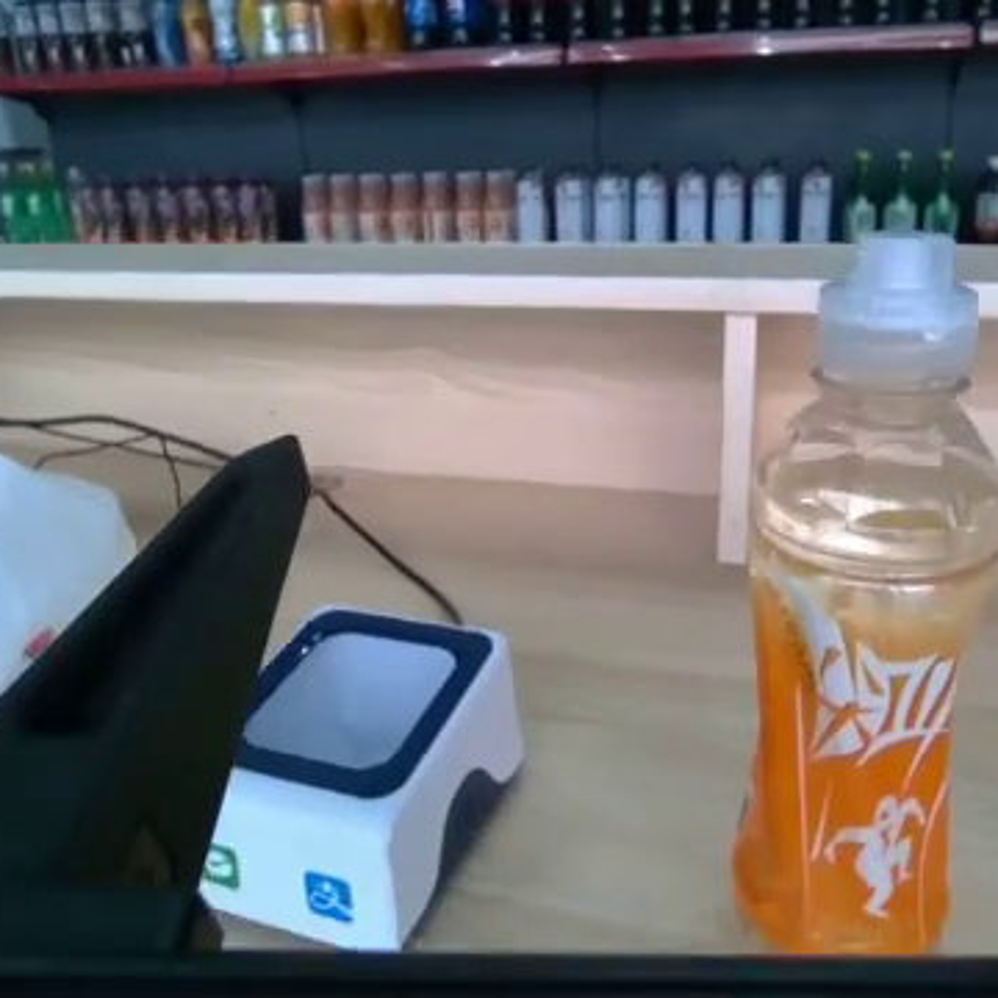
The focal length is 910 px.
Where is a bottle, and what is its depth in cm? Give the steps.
Pixel: (874, 500)
Opposite edges: (753, 587), (982, 599)
Span in pixels = √((982 − 753)² + (599 − 587)²) = 229 px
True span ≈ 5.4 cm
Distance from the camera = focal length × true span ÷ span in pixels = 910 × 5.4 ÷ 229 = 21.5 cm
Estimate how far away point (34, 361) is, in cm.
76.1
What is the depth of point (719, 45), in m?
1.770
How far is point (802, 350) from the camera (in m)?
0.565
